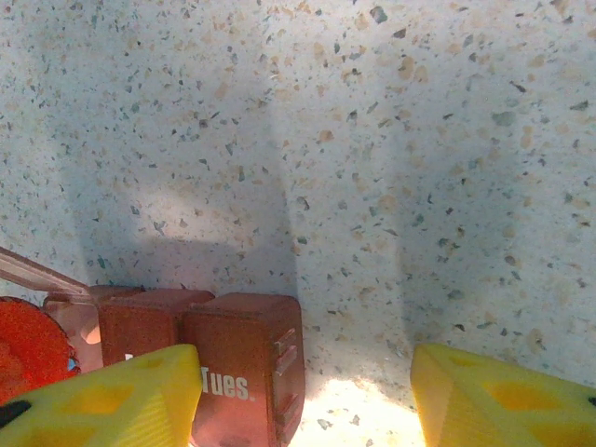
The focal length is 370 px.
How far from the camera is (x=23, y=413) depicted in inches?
2.37

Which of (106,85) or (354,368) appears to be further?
(106,85)

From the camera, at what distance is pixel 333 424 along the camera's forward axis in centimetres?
10.6

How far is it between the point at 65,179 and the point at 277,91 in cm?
9.4

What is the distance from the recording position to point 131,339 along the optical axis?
102mm

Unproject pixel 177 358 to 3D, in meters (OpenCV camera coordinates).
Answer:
(-0.027, 0.029, 0.081)

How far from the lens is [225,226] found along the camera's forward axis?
0.114m

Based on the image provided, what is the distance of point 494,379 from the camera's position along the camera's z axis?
70 millimetres

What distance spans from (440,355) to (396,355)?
0.059 ft

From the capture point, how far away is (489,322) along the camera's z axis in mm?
88

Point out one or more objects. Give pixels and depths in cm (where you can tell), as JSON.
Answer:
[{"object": "orange bottle", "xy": [28, 350]}, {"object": "containers", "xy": [237, 359], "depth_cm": 9.1}]

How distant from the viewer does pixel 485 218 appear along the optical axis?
8.6 centimetres

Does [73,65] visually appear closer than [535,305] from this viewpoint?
No

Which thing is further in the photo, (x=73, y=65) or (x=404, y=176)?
(x=73, y=65)

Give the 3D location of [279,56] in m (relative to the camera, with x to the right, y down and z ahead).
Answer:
(-0.006, -0.048, 0.102)

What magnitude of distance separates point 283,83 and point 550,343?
0.094 m

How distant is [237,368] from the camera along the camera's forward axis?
91 mm

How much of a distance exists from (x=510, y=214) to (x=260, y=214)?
0.066 m
